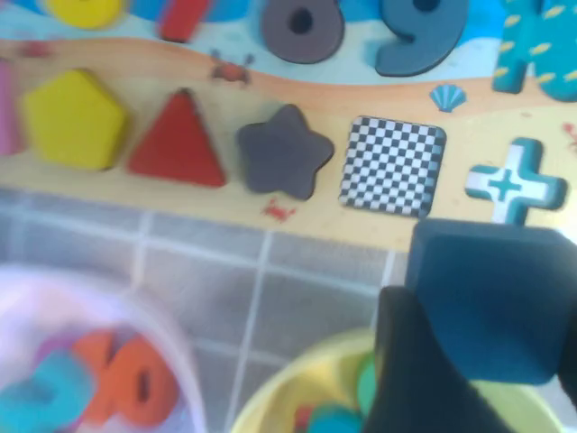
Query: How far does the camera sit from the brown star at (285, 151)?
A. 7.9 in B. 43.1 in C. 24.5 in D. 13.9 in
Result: A. 7.9 in
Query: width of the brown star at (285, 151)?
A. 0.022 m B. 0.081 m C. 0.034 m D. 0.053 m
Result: C. 0.034 m
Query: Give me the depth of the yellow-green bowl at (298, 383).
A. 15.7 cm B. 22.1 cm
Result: B. 22.1 cm
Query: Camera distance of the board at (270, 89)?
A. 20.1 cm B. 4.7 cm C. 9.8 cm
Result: A. 20.1 cm
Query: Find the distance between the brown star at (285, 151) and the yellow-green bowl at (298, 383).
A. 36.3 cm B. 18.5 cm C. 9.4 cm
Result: C. 9.4 cm
